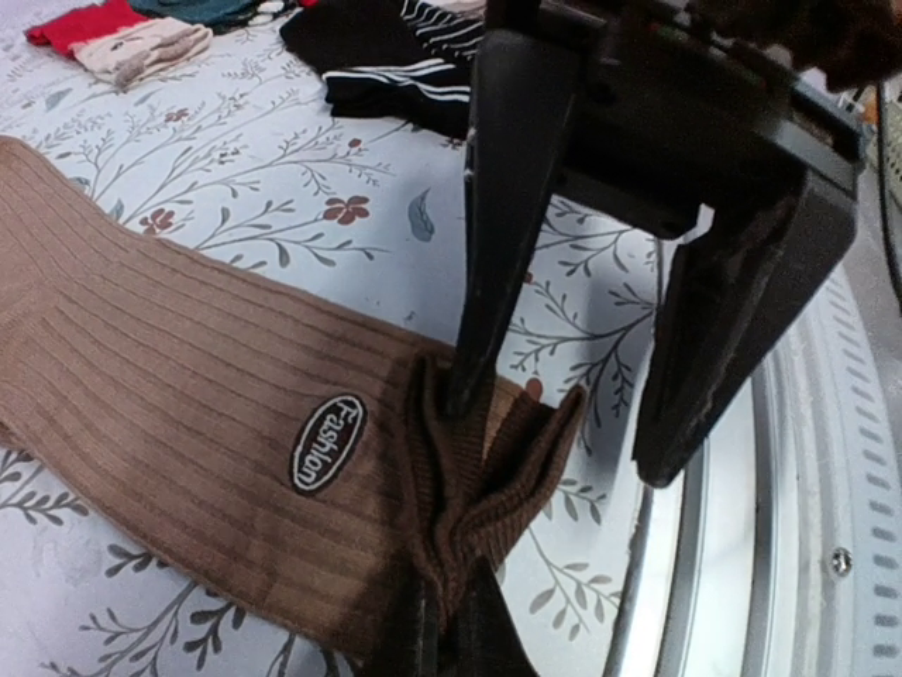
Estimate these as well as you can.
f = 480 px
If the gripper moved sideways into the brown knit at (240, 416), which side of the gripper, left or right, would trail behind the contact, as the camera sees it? right
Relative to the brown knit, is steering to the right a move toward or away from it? away from
